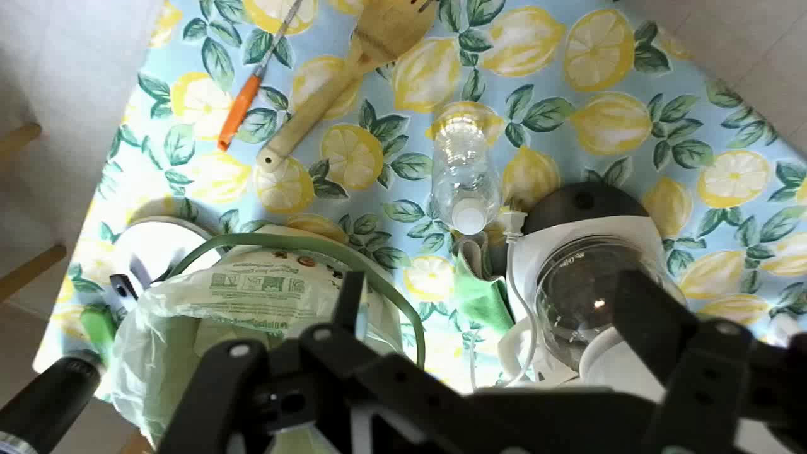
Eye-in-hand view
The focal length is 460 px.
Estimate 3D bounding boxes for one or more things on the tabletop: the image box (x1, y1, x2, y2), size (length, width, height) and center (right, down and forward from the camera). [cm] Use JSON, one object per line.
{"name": "clear plastic bottle", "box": [432, 118, 501, 235], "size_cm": [5.5, 4.4, 18.8], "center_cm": [5.7, -5.9, 44.8]}

